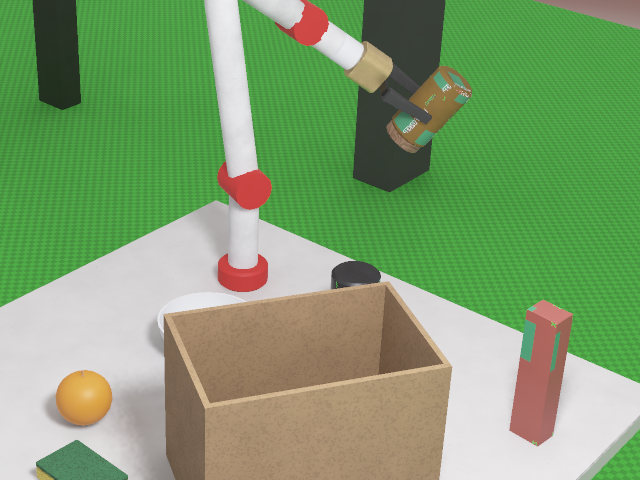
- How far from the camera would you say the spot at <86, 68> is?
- 5.25 metres
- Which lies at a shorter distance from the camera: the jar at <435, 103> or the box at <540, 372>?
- The box
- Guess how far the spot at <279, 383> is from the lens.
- 1.67 metres
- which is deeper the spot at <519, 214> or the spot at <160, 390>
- The spot at <519, 214>
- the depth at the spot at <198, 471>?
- 1.49 metres
